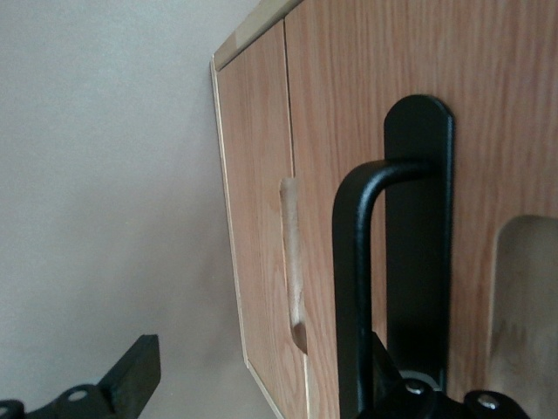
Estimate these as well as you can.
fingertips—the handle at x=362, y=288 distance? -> Approximately 0.073 m.
